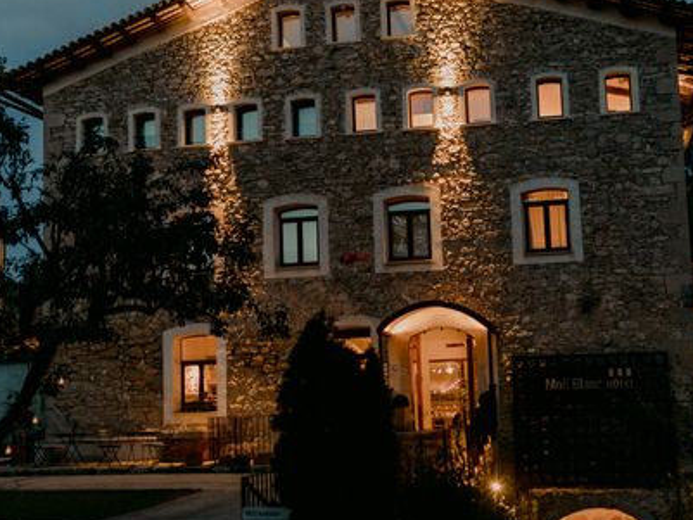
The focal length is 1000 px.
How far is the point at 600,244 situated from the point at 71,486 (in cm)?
1093

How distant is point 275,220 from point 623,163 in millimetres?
7125

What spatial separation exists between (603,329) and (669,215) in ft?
8.27

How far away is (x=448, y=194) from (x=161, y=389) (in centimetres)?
722

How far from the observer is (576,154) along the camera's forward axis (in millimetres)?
19629

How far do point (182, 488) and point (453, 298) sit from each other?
644cm

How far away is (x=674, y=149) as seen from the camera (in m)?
19.1

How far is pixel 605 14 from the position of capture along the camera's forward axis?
19759mm

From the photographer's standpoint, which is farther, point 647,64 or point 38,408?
point 38,408

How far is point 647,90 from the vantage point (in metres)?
19.5

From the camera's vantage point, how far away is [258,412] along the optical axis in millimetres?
20333

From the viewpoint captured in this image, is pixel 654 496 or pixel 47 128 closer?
pixel 654 496

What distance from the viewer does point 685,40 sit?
19.9 metres

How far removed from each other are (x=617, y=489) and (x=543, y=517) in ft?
4.70

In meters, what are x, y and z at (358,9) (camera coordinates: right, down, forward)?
(0.26, -5.28, 20.93)

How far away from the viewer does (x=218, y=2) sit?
21.4 meters

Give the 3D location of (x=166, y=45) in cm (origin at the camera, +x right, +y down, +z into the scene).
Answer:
(-393, -469, 2180)

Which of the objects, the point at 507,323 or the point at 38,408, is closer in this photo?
the point at 507,323

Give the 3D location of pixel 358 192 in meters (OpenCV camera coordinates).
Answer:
(0.25, -1.39, 20.52)

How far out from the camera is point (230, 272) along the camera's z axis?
1091 centimetres

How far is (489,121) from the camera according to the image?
20024 mm
